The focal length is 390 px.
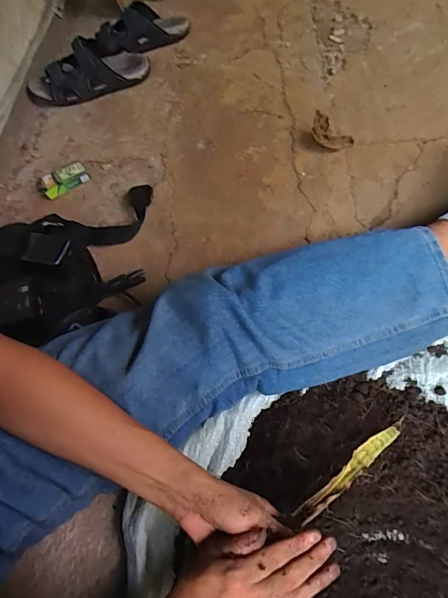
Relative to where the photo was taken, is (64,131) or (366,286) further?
(64,131)

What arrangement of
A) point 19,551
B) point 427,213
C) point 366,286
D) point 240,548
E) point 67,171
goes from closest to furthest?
1. point 240,548
2. point 19,551
3. point 366,286
4. point 427,213
5. point 67,171

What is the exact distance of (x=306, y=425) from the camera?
0.473m

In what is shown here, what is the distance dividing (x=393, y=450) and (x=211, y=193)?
1.648ft

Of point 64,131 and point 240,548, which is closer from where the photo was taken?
point 240,548

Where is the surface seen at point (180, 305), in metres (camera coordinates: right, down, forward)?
(-0.050, 0.008, 0.454)

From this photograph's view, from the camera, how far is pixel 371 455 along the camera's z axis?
42.7 centimetres

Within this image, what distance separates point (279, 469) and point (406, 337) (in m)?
0.236

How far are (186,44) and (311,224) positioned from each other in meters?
0.645

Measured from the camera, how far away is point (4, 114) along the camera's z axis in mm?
827

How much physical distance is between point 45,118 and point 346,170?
668mm

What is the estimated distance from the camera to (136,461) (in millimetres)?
379

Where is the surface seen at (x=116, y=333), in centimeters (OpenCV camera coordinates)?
(-12.5, 4.0, 45.8)

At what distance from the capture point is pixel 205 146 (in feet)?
2.586

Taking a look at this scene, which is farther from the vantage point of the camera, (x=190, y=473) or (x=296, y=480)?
(x=296, y=480)

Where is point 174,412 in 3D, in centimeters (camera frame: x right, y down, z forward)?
(-5.5, 12.7, 44.0)

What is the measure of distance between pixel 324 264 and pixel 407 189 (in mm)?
286

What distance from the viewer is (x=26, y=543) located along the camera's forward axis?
40.8cm

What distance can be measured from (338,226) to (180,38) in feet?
2.287

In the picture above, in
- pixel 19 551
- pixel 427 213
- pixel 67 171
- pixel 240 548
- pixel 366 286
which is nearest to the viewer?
pixel 240 548

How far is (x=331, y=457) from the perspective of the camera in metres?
0.457

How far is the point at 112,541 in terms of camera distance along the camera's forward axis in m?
0.458

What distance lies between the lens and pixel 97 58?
0.876 m
